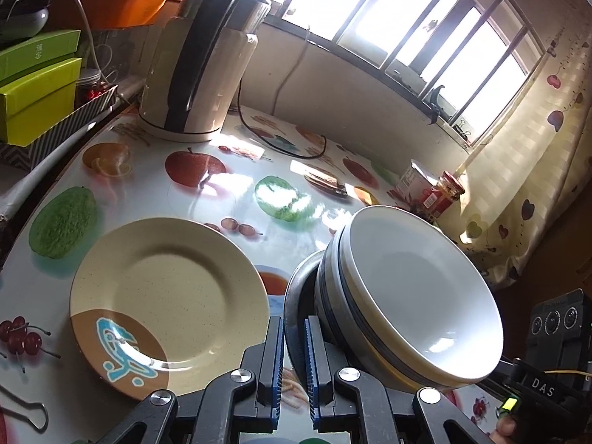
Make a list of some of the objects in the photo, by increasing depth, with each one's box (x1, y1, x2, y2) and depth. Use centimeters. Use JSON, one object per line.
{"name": "beige plate", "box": [70, 218, 269, 399], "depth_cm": 17.4}
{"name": "glass jar", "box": [422, 171, 465, 223], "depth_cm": 46.1}

